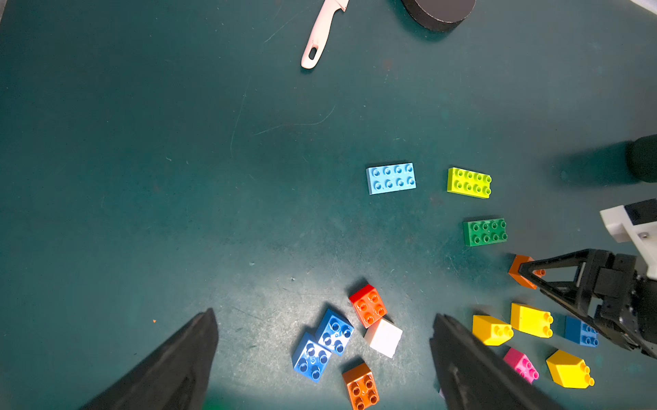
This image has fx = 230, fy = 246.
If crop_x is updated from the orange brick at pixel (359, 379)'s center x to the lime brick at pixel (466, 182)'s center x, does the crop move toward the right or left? right
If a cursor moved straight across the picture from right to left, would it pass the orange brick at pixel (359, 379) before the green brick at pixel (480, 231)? no
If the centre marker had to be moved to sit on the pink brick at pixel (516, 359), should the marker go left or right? right
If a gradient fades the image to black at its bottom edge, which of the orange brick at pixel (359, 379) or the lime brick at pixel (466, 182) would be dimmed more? the orange brick
